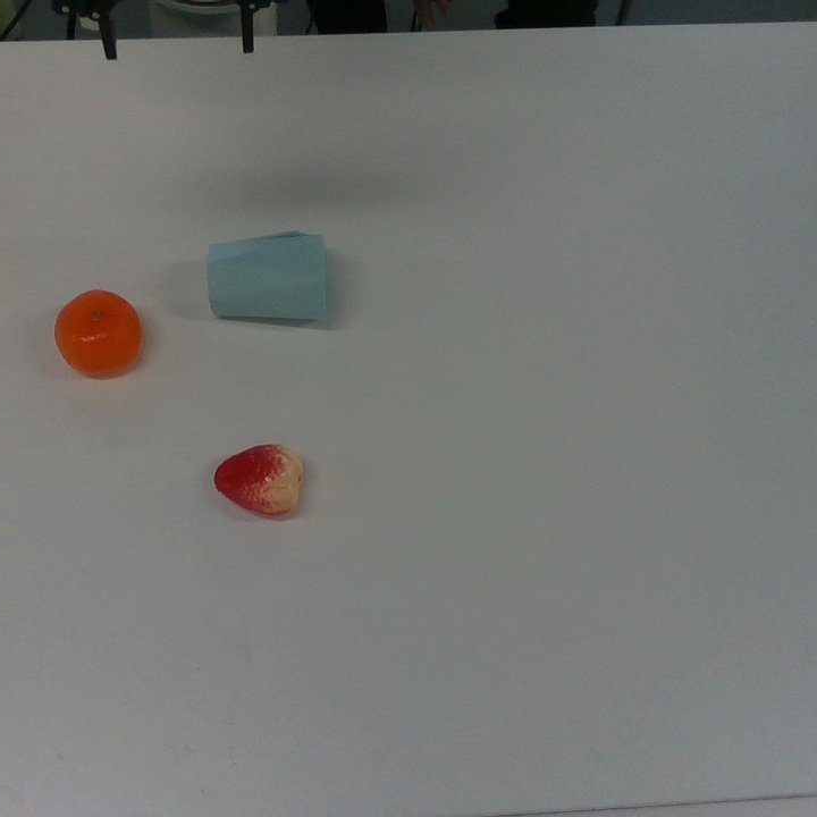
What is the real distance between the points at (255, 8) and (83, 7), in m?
0.111
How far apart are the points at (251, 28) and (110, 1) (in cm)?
9.5
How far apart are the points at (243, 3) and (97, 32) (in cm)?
10.1
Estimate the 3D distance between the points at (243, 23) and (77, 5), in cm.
10.7
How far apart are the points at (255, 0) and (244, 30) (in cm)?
2.5
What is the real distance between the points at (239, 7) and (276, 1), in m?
0.024
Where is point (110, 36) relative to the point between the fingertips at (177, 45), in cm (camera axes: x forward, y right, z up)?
-1.6, -4.3, 0.0
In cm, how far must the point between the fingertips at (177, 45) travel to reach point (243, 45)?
4.7
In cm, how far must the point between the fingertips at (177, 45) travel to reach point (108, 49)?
4.8
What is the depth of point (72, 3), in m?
0.641
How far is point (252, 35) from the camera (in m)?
0.684
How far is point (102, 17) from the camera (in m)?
0.659
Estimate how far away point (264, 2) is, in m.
0.657
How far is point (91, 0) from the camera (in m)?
0.641
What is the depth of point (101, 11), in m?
0.649
